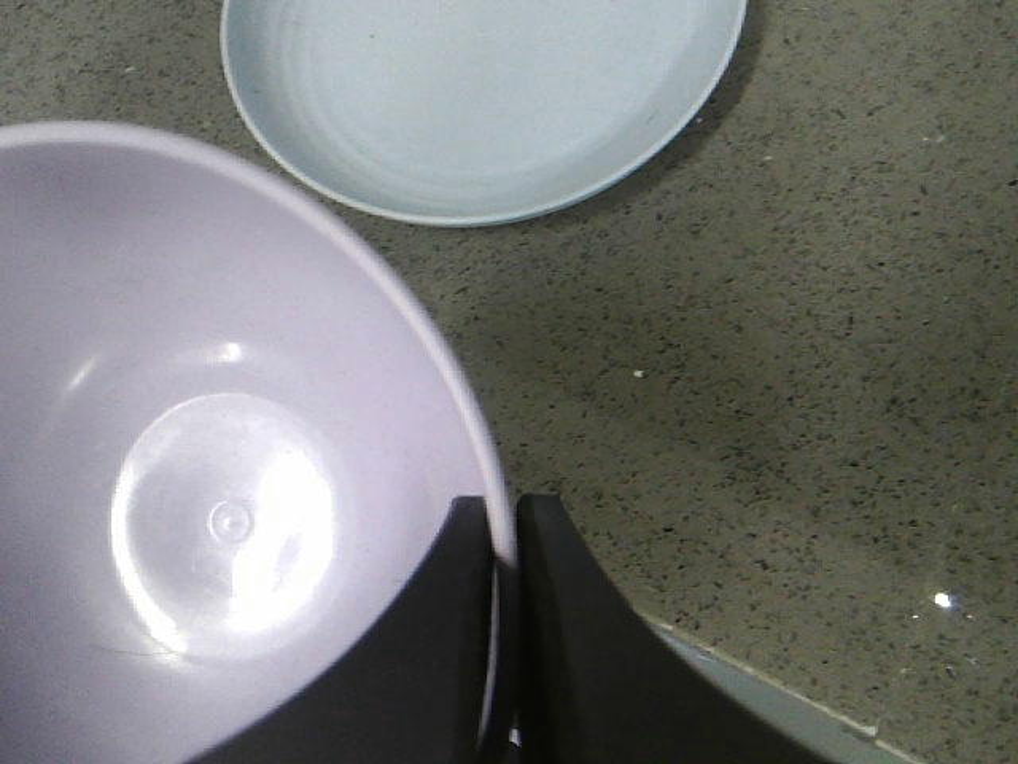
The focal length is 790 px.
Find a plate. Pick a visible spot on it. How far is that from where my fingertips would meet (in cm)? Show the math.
Where the fingertips would meet: at (511, 559), depth ≈ 12.0 cm
Plate: at (436, 112), depth ≈ 33.7 cm
Forward = object depth - fingertip depth = 33.7 - 12.0 = 21.7 cm
Right of the fingertips ≈ -3.2 cm
Down from the fingertips ≈ -13.7 cm
Total distance = sqrt(forward^2 + right^2 + down^2) = sqrt(21.7^2 + (-3.2)^2 + (-13.7)^2) = 25.9 cm
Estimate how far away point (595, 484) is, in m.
0.280
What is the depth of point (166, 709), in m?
0.151
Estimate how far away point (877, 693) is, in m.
0.248
